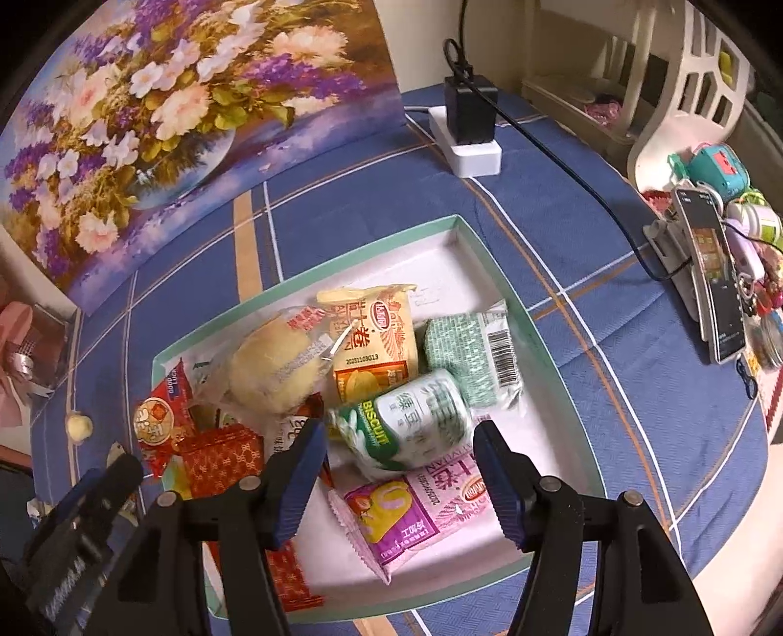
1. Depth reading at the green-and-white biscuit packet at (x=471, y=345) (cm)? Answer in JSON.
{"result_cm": 17.1}
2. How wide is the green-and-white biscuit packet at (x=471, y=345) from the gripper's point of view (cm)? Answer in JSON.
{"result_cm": 4.6}
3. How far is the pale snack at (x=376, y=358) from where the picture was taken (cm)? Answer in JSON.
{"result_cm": 17.2}
